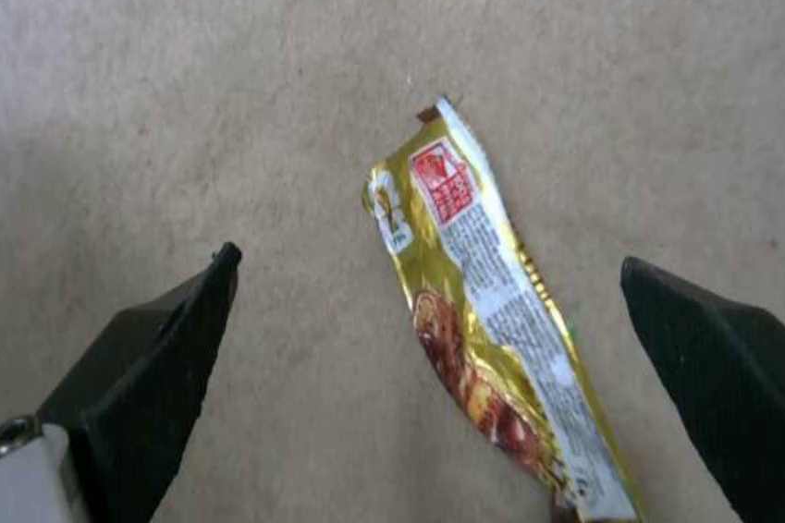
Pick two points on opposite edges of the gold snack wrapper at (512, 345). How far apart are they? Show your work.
Real size ≈ 6.9 cm
Edge pixels: (441, 380), (564, 321)
Size in the image = √((564 − 441)² + (380 − 321)²) = 136 px
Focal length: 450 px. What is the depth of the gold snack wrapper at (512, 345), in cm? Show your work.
Distance = focal length × real size ÷ size in the image = 450 × 6.9 ÷ 136 = 22.8 cm
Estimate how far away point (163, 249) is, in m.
0.276
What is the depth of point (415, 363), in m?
0.246
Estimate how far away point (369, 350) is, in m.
0.250
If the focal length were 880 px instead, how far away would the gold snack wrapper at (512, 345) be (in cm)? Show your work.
Distance = focal length × real size ÷ size in the image = 880 × 6.9 ÷ 136 = 44.6 cm
